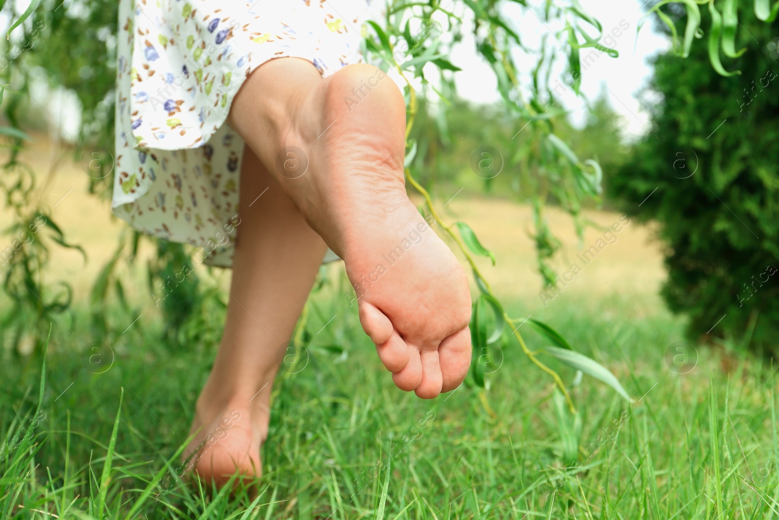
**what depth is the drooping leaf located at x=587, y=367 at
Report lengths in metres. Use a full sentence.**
The drooping leaf located at x=587, y=367 is at a depth of 0.637 m.

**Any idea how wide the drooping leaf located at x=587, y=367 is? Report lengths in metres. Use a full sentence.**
The true width of the drooping leaf located at x=587, y=367 is 0.012 m.

